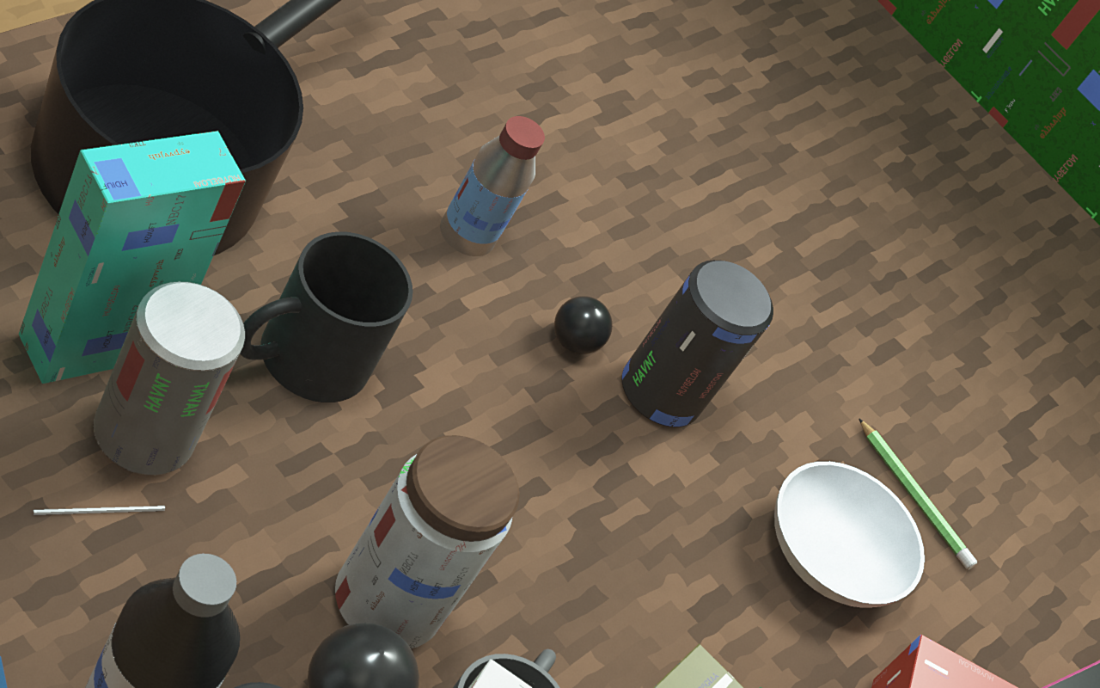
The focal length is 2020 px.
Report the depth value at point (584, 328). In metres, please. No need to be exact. 1.5
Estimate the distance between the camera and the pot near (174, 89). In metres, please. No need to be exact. 1.5
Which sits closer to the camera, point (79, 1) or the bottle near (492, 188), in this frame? bottle near (492, 188)
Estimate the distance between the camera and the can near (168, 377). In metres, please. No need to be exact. 1.2
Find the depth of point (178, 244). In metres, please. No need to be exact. 1.2
